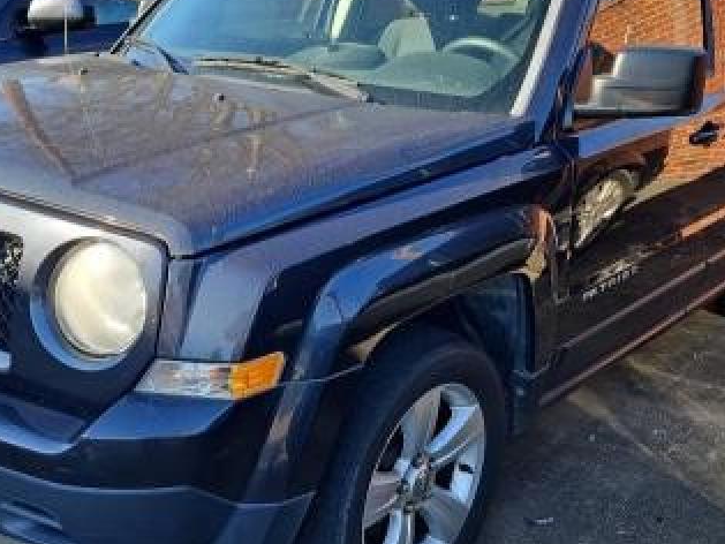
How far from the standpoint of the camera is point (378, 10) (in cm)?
329

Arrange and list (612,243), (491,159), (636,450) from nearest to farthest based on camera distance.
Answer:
(491,159) → (612,243) → (636,450)

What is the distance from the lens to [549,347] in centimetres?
306

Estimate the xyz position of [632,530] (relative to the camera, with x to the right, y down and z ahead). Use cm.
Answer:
(84, 81, 334)

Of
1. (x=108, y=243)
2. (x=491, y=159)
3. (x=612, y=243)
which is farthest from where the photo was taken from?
(x=612, y=243)

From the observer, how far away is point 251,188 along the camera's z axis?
2.25 m

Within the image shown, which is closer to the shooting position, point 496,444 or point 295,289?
point 295,289

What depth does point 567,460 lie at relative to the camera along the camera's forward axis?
3762 mm

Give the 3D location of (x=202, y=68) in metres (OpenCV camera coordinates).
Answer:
(-0.50, -0.63, 3.26)

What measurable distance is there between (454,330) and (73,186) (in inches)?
44.3

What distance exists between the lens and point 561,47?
2.98 metres

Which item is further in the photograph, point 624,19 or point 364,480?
point 624,19

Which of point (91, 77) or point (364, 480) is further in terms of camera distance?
point (91, 77)

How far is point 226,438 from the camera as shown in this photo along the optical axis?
2.12m

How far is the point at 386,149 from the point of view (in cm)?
255

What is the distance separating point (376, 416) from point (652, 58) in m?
1.24

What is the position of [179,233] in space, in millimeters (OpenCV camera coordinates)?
(-362, -76, 2072)

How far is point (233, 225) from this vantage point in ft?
7.00

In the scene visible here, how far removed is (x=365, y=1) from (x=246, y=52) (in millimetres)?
411

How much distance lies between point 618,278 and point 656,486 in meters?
0.77

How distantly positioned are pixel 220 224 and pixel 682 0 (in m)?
2.24

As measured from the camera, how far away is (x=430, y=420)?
8.88 ft

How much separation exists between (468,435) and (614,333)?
0.88 metres
